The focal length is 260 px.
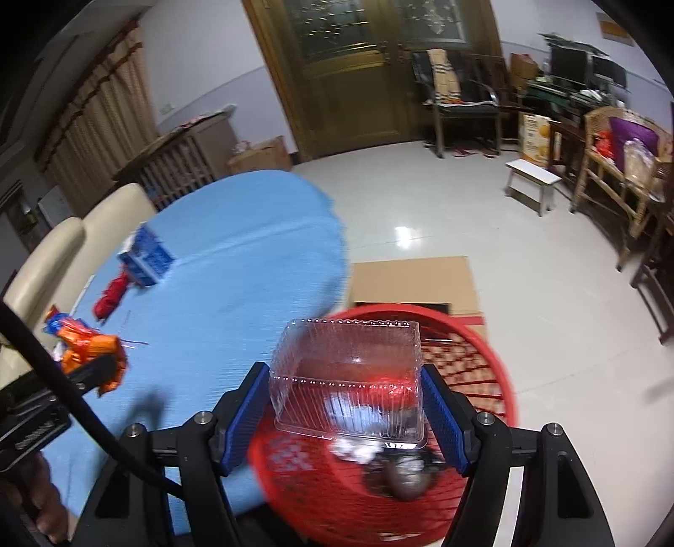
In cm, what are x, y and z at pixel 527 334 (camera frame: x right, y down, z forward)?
(65.9, 13.4, 73.6)

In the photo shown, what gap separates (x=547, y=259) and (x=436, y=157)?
1330mm

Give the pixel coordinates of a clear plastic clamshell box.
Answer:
(348, 379)

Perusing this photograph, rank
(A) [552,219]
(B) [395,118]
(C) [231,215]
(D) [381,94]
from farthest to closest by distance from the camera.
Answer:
(B) [395,118]
(D) [381,94]
(A) [552,219]
(C) [231,215]

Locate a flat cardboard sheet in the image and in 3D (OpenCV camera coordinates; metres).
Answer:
[413, 282], at (0.128, -0.025, 0.445)

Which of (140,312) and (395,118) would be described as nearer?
(140,312)

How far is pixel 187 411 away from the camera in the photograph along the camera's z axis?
185mm

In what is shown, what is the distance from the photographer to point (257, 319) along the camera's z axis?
0.237 m

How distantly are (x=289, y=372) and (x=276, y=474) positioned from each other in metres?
0.160

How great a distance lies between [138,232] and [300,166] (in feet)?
7.774

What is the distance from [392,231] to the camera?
1.286m

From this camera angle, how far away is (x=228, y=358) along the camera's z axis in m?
0.215

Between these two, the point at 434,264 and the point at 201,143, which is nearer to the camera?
the point at 434,264

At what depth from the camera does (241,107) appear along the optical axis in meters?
1.887

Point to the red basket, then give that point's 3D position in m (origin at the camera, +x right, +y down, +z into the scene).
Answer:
[485, 358], at (0.133, 0.057, 0.208)

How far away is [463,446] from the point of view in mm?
62

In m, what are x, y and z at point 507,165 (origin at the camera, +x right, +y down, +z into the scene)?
(0.955, -0.753, 1.115)

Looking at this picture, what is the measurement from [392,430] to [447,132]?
2.683 m

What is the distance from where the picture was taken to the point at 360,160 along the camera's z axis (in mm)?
2061

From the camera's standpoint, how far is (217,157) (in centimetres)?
181.7
